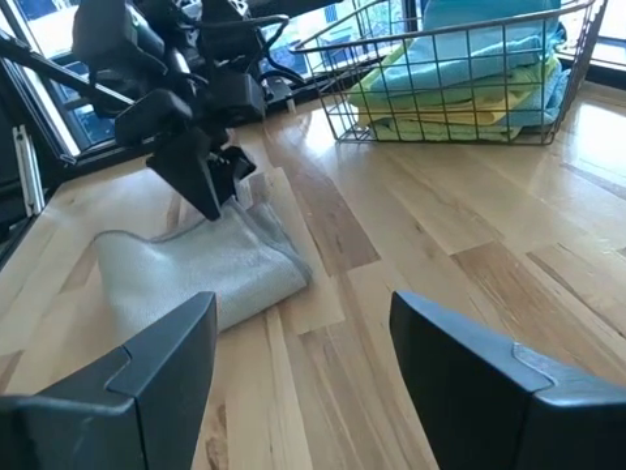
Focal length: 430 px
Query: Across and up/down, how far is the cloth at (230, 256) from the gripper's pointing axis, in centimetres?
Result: left 4.6 / down 8.9
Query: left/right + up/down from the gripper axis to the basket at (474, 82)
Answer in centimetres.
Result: right 18.8 / up 5.3
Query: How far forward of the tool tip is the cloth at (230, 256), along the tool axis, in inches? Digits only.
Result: 9.7
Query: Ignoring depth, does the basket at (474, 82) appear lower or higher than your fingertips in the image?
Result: higher
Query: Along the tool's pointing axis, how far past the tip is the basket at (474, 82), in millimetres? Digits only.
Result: 344
